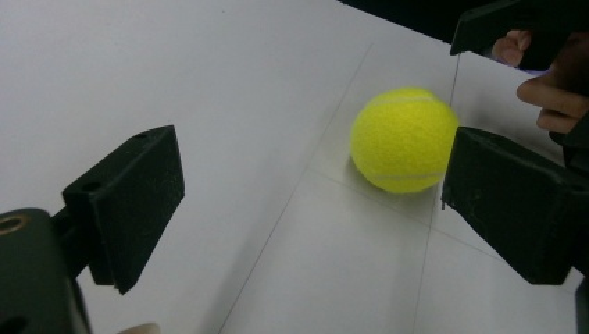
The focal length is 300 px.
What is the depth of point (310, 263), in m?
0.173
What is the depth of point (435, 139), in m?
0.165
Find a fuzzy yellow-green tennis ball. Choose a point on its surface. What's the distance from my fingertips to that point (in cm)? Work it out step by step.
Where the fingertips would meet: pixel (307, 154), depth: about 10.8 cm
Fuzzy yellow-green tennis ball: pixel (406, 124), depth: about 16.7 cm
Ahead = object depth - fingertip depth = 16.7 - 10.8 = 5.9 cm
Right of the fingertips: about 5.7 cm
Down from the fingertips: about -1.9 cm
Distance = sqrt(ahead^2 + right^2 + down^2) = sqrt(5.9^2 + 5.7^2 + (-1.9)^2) = 8.4 cm
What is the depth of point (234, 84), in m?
0.248
